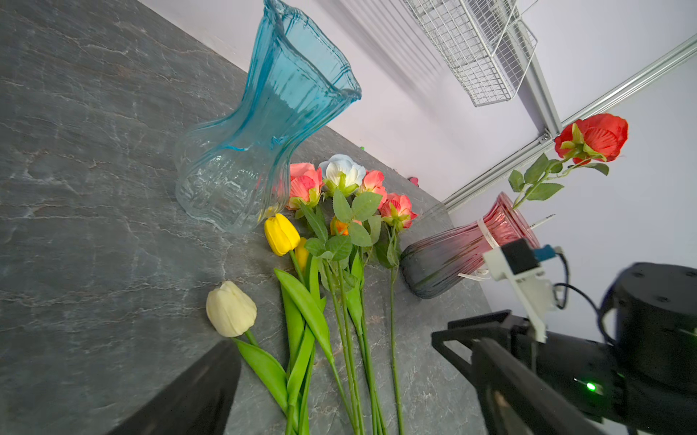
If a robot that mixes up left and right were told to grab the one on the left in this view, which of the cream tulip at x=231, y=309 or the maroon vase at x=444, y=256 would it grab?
the maroon vase
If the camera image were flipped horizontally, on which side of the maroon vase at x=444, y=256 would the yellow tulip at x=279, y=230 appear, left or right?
right
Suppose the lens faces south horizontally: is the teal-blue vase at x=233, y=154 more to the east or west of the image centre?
east
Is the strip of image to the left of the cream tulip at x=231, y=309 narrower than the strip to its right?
yes
